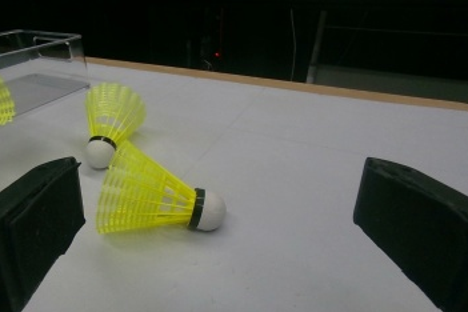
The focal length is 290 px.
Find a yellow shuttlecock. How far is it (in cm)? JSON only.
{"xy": [115, 104], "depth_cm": 27.9}
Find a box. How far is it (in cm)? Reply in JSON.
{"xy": [36, 58], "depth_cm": 37.2}
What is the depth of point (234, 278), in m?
0.172
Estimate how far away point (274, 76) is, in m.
1.675
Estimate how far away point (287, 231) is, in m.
0.202
